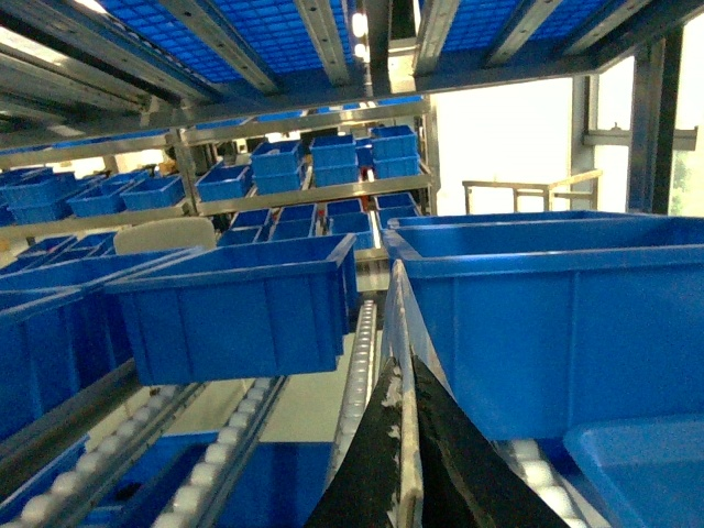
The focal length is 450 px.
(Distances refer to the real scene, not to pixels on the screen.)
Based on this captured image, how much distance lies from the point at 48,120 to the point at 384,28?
757 mm

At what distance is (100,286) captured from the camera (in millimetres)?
665

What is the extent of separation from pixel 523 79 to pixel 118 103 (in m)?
0.80

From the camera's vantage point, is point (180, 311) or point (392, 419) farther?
point (180, 311)

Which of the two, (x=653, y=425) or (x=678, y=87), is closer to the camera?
(x=653, y=425)

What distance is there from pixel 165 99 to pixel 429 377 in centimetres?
100.1

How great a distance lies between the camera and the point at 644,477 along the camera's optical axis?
349 millimetres

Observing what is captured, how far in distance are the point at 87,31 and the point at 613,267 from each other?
2.155 feet

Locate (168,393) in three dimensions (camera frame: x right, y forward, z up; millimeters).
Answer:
(-293, 665, -182)

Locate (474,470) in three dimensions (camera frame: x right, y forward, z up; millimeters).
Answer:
(17, 65, -29)

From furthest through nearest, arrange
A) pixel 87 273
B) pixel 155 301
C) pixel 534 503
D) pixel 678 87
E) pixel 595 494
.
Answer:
pixel 87 273 > pixel 678 87 > pixel 155 301 > pixel 595 494 > pixel 534 503

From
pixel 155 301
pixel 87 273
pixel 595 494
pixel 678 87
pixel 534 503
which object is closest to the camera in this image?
pixel 534 503

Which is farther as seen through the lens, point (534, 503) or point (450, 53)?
point (450, 53)

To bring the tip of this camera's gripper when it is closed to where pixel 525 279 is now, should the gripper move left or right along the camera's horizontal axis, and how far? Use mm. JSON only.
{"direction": "right", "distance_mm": 130}

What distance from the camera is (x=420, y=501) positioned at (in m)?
0.07

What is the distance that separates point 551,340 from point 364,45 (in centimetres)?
60.0

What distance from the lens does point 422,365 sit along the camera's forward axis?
8.9cm

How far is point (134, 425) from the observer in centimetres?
59.6

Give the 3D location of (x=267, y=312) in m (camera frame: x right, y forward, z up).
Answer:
(-0.139, 0.650, -0.059)

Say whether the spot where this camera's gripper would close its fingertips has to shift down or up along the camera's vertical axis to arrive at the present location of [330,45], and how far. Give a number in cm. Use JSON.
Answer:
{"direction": "up", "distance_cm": 38.4}

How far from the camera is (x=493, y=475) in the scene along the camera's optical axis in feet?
0.21

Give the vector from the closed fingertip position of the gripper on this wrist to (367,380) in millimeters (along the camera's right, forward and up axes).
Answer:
(-1, 519, -128)

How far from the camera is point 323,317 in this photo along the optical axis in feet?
2.15

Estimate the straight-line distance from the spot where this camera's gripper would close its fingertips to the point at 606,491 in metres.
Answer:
0.33

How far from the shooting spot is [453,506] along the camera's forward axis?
0.07 meters

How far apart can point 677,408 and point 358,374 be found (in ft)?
1.26

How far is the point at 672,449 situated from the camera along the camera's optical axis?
374 millimetres
